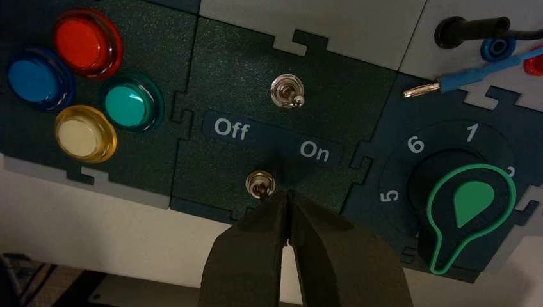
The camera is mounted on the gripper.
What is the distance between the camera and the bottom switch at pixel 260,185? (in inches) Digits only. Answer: 6
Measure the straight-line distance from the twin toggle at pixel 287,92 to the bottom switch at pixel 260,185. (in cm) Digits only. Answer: 5
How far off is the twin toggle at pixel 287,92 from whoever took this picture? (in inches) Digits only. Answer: 5
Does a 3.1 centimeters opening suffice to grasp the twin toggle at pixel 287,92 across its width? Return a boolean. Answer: True
